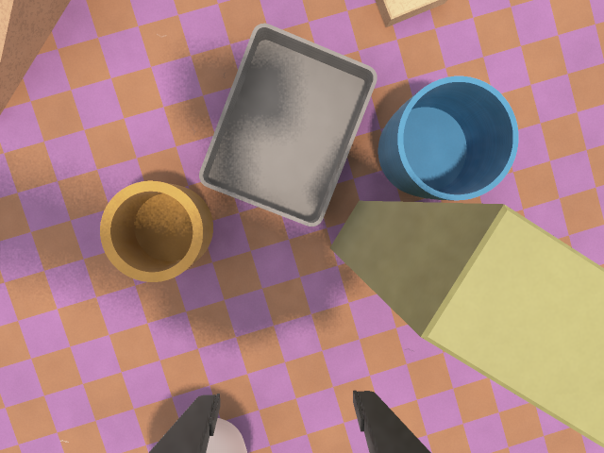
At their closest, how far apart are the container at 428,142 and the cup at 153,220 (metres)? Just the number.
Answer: 0.090
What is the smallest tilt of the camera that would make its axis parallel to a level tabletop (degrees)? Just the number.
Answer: 86
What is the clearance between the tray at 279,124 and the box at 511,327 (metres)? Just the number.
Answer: 0.013
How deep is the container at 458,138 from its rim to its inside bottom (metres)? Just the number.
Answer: 0.044
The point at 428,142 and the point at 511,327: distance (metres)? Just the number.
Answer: 0.167
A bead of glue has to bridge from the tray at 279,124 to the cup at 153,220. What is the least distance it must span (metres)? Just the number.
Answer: 0.007
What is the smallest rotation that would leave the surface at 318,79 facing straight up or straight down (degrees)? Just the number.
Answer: 0
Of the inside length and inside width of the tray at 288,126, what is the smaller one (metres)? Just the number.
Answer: 0.060
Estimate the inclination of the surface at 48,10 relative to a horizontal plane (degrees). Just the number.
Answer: 90
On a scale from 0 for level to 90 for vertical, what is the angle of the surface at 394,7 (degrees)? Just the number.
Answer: 1
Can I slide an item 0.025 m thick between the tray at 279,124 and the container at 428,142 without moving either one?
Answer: No.
